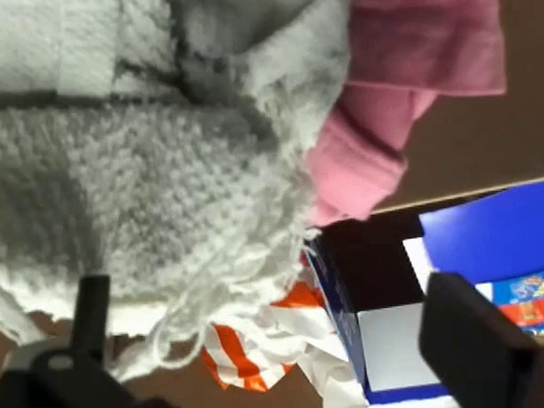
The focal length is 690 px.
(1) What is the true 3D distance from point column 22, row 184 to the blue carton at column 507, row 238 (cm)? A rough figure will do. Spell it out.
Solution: Thirty-one centimetres.
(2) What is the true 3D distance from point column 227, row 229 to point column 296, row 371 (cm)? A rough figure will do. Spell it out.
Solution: Fifty-one centimetres.
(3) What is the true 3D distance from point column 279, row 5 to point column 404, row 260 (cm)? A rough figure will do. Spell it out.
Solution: Forty-two centimetres.
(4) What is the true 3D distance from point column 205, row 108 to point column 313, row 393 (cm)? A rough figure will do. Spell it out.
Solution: Fifty-two centimetres.
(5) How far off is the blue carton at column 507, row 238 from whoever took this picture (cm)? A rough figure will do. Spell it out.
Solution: Forty-one centimetres.
